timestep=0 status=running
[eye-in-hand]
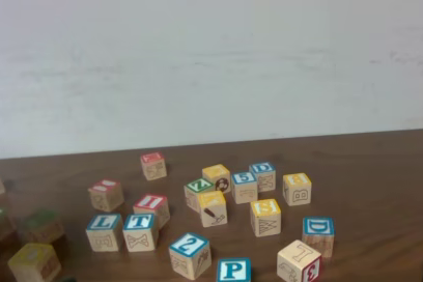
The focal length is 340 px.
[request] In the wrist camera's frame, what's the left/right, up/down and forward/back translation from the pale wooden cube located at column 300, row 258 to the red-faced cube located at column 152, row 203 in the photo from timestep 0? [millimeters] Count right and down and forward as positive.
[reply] (-160, -46, 88)
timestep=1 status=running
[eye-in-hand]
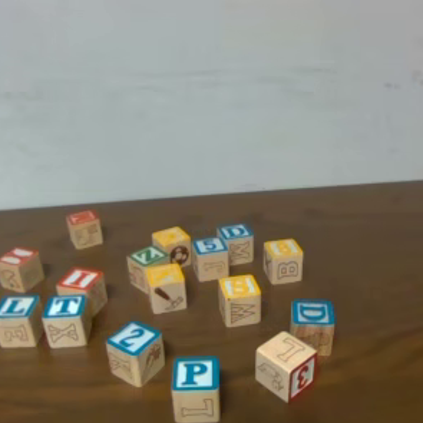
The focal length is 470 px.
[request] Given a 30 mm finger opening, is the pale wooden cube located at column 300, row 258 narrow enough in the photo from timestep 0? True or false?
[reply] false
